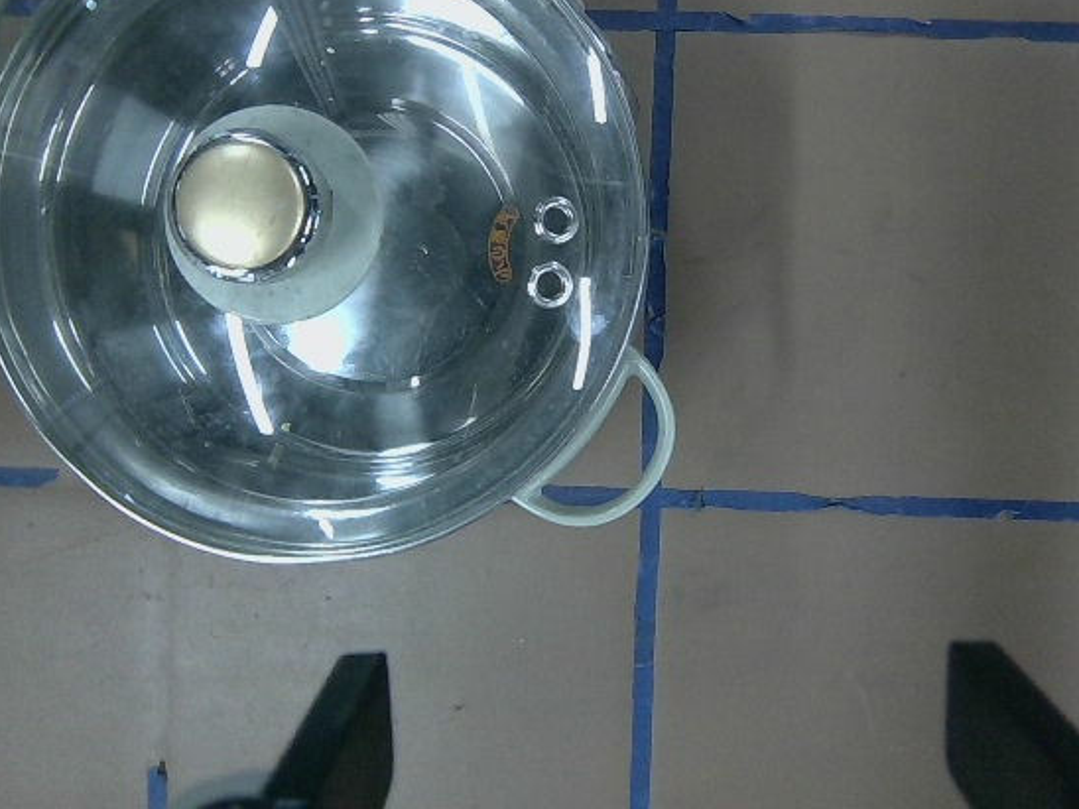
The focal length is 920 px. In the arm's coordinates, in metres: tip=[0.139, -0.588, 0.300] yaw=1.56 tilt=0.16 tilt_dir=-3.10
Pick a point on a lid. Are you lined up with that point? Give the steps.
Lid: pixel (308, 219)
Spot straight below the gripper: (627, 484)
Error right in the image ≈ -0.094 m
Error up in the image ≈ 0.098 m
Image right, in the arm's axes = (cos(yaw), sin(yaw)) = (cos(1.56), sin(1.56)) = (0.011, 1.000)
Image up, in the arm's axes = (-sin(yaw), cos(yaw)) = (-1.000, 0.011)
Move = error right * image right + error up * image up = -0.094 * (0.011, 1.000) + 0.098 * (-1.000, 0.011) = (-0.099, -0.093) m
New position = tip + move = (0.139, -0.588) + (-0.099, -0.093) = (0.040, -0.681) m
Distance to move = sqrt((-0.099)^2 + (-0.093)^2) = 0.136 m
Lined up (within 0.02 m)? 0.136 >= 0.02, so no
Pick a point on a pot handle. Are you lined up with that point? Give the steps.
Pot handle: pixel (532, 498)
Spot straight below the gripper: (627, 484)
Error right in the image ≈ -0.038 m
Error up in the image ≈ 0.008 m
Image right, in the arm's axes = (cos(yaw), sin(yaw)) = (cos(1.56), sin(1.56)) = (0.011, 1.000)
Image up, in the arm's axes = (-sin(yaw), cos(yaw)) = (-1.000, 0.011)
Move = error right * image right + error up * image up = -0.038 * (0.011, 1.000) + 0.008 * (-1.000, 0.011) = (-0.008, -0.038) m
New position = tip + move = (0.139, -0.588) + (-0.008, -0.038) = (0.131, -0.626) m
Distance to move = sqrt((-0.008)^2 + (-0.038)^2) = 0.039 m
Lined up (within 0.02 m)? 0.039 >= 0.02, so no
